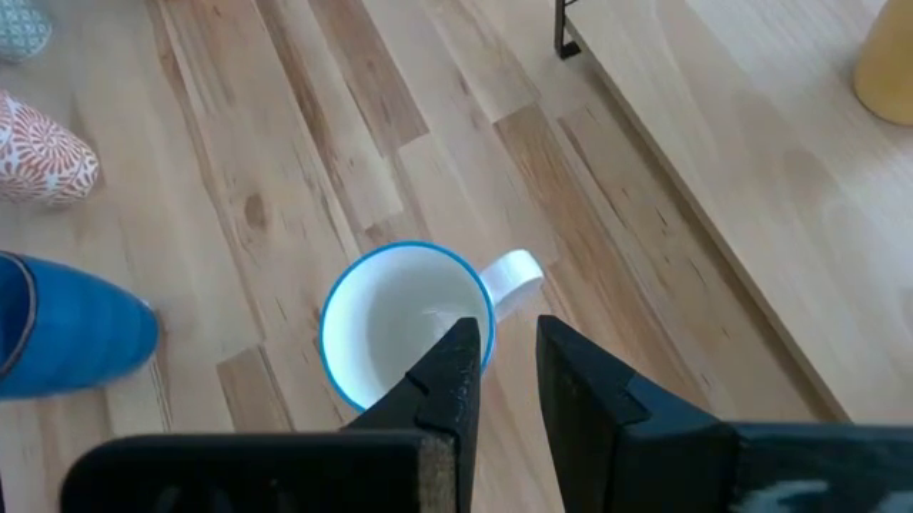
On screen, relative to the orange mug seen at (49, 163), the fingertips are lower.
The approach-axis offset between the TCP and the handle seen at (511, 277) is 11 cm.
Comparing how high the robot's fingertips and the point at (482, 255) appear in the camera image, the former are lower.
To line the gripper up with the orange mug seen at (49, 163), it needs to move 34 cm left.
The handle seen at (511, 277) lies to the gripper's right.
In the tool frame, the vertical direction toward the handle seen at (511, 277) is down.
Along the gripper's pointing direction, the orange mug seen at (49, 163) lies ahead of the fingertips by 26 cm.
